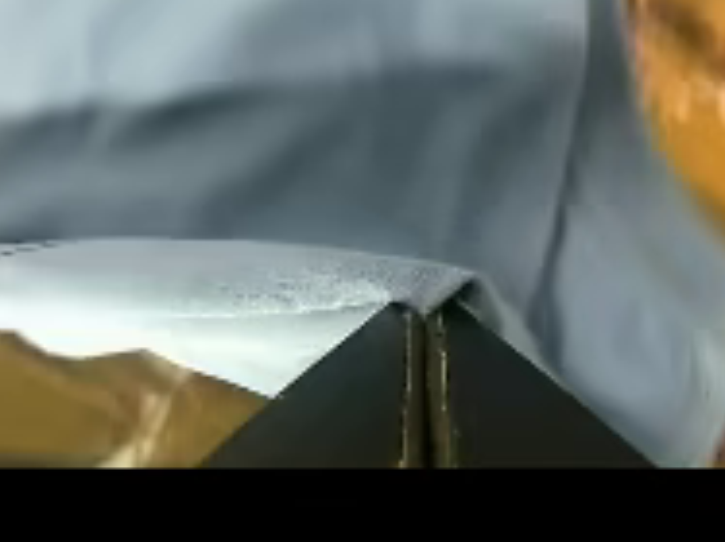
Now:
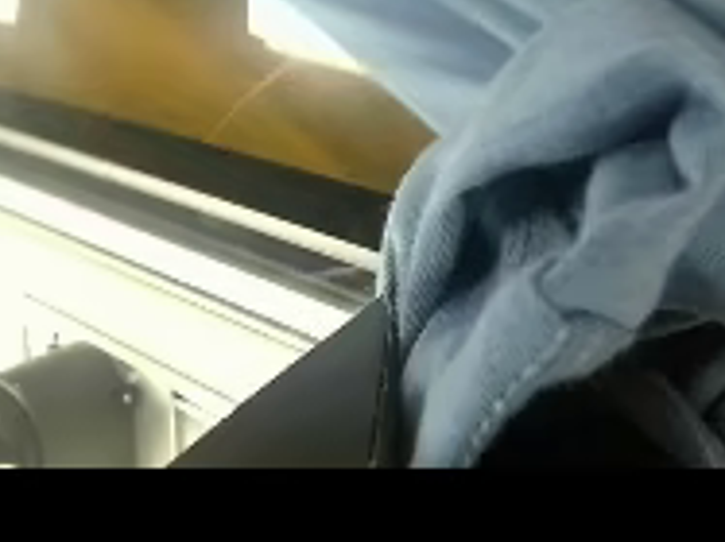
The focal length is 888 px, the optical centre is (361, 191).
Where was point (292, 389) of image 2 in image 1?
on the gripper
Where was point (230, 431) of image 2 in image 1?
on the gripper
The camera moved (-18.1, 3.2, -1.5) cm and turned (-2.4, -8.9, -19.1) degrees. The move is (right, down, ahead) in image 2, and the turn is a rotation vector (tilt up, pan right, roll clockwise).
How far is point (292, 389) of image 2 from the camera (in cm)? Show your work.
Match in image 1: it moves with the camera, so can't triangulate
Depth by eye ≈ 12.3 cm
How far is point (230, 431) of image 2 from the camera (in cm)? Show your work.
Match in image 1: it moves with the camera, so can't triangulate
Depth by eye ≈ 11.0 cm
